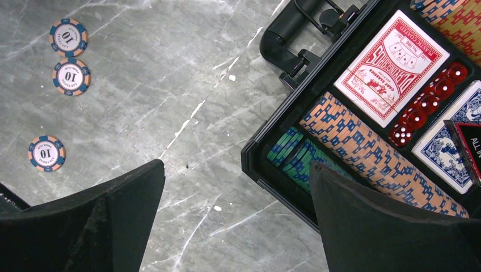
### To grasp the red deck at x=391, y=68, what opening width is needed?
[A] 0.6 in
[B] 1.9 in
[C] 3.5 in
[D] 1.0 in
C

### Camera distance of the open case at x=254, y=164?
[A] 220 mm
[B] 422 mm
A

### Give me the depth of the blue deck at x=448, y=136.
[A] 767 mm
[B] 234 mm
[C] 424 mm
B

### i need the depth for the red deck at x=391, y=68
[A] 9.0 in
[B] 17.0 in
A

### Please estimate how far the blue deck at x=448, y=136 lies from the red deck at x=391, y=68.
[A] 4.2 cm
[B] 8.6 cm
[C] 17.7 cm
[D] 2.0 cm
B

